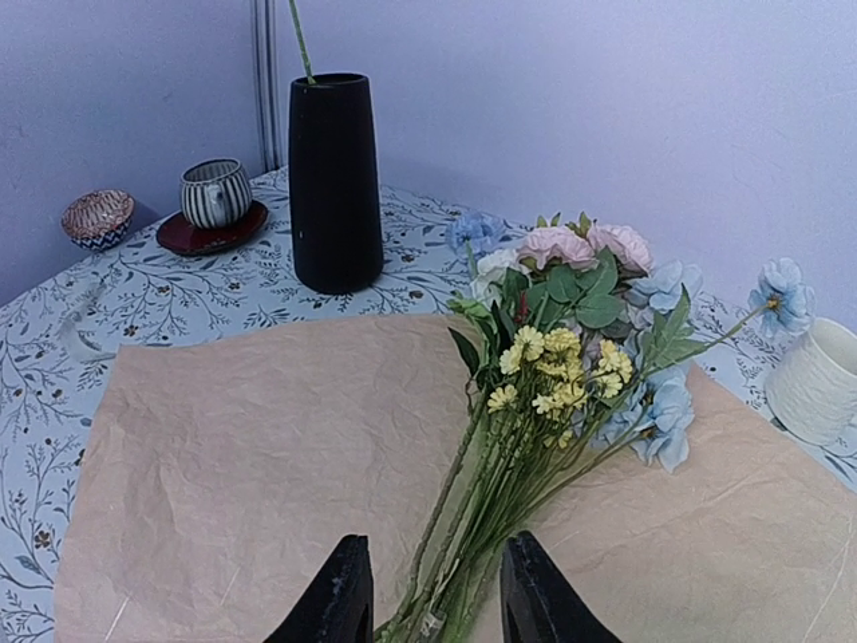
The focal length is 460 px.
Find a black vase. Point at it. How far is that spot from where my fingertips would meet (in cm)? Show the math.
Where the fingertips would meet: at (436, 551), depth ≈ 9.3 cm
Black vase: at (338, 247), depth ≈ 43.2 cm
Ahead = object depth - fingertip depth = 43.2 - 9.3 = 33.9 cm
Right of the fingertips ≈ -9.1 cm
Down from the fingertips ≈ -12.1 cm
Distance = sqrt(ahead^2 + right^2 + down^2) = sqrt(33.9^2 + (-9.1)^2 + (-12.1)^2) = 37.1 cm
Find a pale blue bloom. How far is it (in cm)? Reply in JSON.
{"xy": [781, 280], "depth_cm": 28.2}
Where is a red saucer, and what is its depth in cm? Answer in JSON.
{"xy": [177, 235], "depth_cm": 54.2}
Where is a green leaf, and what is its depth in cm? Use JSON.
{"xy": [596, 311], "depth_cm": 35.0}
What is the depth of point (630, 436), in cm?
30.2
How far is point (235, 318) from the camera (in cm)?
42.9
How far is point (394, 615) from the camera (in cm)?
20.8
